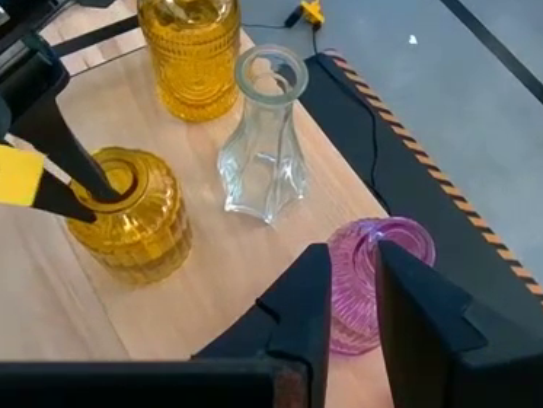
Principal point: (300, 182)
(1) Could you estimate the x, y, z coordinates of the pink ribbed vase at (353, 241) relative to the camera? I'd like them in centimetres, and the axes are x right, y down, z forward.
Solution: [2.1, 2.8, 22.2]
